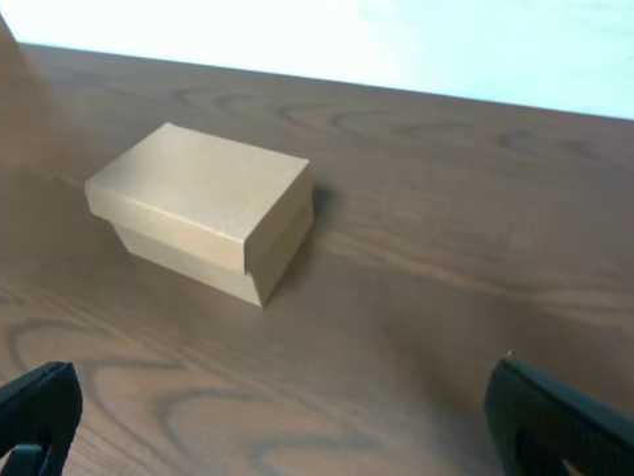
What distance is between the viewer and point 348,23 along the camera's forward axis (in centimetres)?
65.7

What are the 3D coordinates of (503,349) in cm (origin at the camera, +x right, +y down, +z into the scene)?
(17.6, 10.6, 42.1)

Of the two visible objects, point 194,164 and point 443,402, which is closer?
point 443,402

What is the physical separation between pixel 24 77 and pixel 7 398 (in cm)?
97.9

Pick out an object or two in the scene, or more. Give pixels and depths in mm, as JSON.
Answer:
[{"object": "box", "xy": [202, 209], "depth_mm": 394}]

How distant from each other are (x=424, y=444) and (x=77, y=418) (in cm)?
34.1

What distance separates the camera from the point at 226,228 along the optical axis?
377mm

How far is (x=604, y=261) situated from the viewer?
479 mm

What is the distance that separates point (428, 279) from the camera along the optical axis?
1.552 feet

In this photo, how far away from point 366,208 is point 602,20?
1.216 ft

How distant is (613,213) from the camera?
51.9 centimetres

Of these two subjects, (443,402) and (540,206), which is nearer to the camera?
(443,402)

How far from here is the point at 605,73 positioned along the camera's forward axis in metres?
0.594

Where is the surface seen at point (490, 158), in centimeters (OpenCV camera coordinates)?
(22.9, -10.6, 58.9)

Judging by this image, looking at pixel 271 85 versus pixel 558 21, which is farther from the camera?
pixel 271 85

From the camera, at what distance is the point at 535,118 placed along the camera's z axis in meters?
0.636

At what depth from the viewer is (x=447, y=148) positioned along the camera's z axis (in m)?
0.605

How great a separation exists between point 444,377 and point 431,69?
46.8 cm
